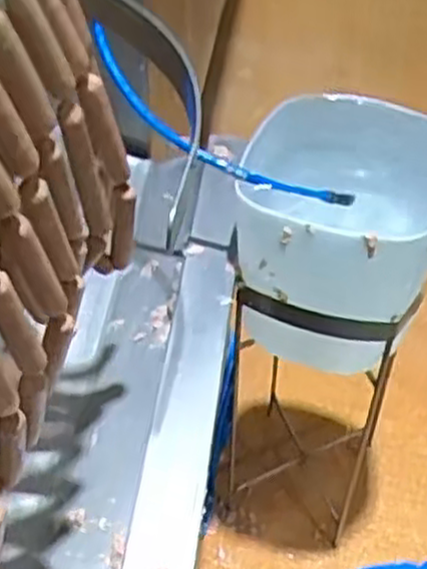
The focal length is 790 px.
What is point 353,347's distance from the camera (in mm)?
1066

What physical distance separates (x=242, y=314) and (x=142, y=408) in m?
0.23

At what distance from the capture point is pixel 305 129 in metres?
1.06

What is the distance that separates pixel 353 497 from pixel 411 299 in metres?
0.64

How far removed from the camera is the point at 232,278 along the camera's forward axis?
3.494 feet

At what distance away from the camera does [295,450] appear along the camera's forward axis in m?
1.55

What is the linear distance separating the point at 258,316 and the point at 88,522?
0.38 meters

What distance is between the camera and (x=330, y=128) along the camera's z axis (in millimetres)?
1087

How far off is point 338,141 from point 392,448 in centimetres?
73.1

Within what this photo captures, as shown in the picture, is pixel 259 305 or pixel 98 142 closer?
pixel 98 142

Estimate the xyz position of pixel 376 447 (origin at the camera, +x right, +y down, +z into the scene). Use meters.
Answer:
(0.330, 0.329, 1.567)

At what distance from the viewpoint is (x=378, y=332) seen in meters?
1.04

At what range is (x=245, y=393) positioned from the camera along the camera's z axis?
5.489 ft

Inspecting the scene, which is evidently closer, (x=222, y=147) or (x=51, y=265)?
(x=51, y=265)

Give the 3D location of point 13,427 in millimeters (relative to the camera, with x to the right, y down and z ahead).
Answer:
(-151, 108, 603)

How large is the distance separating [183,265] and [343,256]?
22.8cm

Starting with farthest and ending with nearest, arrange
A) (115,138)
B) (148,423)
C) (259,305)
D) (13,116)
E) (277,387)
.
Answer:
(277,387) → (259,305) → (148,423) → (115,138) → (13,116)

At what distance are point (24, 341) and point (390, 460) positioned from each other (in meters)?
1.12

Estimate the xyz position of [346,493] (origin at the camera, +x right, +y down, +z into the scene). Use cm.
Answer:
(26.1, 41.0, 151.2)

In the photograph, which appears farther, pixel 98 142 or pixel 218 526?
pixel 218 526

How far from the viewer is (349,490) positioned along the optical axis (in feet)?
4.97

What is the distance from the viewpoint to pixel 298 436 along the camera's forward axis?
1.56 metres

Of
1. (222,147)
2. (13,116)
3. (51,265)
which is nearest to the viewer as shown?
(13,116)
